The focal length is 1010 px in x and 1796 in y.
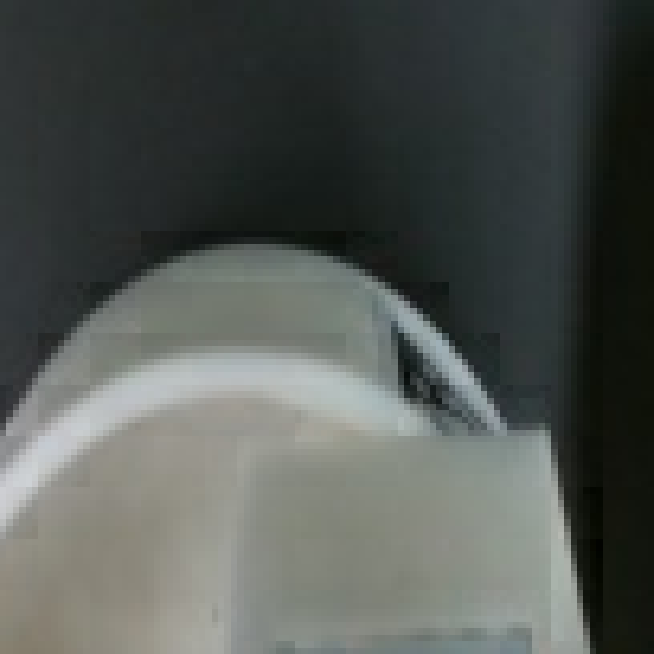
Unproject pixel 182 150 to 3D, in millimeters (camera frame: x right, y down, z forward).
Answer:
(-20, -14, 141)

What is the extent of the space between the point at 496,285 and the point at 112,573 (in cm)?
5.9

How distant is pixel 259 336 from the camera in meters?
0.10

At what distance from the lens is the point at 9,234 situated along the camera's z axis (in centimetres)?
14.2

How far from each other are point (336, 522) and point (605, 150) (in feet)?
0.22

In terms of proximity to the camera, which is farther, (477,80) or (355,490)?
(477,80)

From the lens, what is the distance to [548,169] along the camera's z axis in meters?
0.14

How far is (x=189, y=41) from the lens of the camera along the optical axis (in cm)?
13.8

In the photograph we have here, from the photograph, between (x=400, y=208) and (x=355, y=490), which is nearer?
(x=355, y=490)

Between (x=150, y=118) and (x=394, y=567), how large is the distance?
0.07 m

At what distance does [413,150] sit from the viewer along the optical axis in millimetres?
141

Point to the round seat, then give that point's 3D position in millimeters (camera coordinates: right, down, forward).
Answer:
(169, 439), at (-21, 9, 138)

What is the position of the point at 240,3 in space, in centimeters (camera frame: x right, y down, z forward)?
(-1.2, -2.4, 13.8)

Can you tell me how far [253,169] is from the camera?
141mm

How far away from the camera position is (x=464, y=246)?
0.14 metres

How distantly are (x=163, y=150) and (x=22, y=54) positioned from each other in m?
0.02

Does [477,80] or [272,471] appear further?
[477,80]

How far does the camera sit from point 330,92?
0.14 meters
